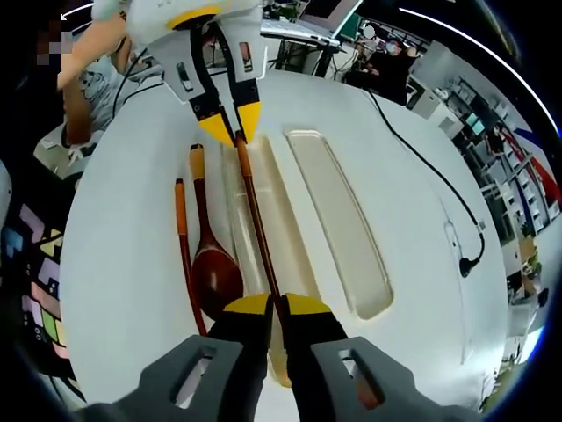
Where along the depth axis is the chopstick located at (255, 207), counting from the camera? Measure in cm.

About 16.0 cm.

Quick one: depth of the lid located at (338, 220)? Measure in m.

Approximately 0.186 m.

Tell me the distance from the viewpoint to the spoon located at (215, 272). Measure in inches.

The spoon located at (215, 272) sits about 5.0 in away.

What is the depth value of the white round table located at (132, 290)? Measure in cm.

Somewhere near 11.3 cm.

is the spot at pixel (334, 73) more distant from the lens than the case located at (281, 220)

Yes.

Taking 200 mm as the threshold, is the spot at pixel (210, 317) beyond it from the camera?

No.

